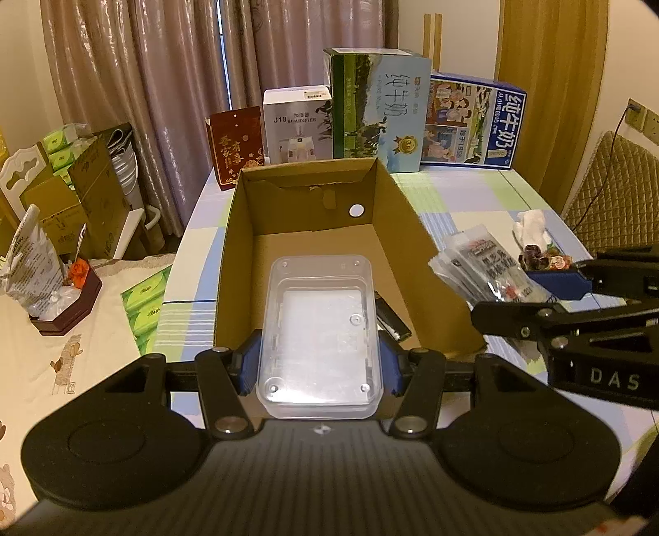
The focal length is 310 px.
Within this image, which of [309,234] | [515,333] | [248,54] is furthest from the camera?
[248,54]

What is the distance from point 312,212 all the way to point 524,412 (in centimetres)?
46.4

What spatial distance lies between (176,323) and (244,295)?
121mm

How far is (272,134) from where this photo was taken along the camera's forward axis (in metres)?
0.572

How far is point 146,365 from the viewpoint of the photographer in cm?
8.2

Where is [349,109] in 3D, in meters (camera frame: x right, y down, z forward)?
(0.054, -0.299, 0.552)

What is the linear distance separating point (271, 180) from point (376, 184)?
163 millimetres

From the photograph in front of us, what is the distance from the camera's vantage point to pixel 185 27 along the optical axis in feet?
3.326

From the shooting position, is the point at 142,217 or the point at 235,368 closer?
the point at 235,368

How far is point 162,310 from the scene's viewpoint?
16.03 inches

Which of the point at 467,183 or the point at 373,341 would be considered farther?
the point at 467,183

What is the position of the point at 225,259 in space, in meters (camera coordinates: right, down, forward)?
(-0.097, -0.001, 0.299)

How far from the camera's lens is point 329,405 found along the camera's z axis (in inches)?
4.43

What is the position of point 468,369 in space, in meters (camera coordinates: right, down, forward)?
(0.048, 0.035, 0.087)

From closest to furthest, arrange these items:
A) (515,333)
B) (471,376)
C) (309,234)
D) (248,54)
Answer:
(471,376)
(515,333)
(309,234)
(248,54)

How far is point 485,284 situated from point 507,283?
0.043 feet

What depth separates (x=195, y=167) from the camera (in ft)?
5.041

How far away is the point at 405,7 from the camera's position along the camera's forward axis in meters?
0.974

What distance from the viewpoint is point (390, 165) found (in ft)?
2.147

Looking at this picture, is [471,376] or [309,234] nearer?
[471,376]

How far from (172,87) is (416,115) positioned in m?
1.267

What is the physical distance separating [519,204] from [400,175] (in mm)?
290

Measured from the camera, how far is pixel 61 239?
0.802 metres
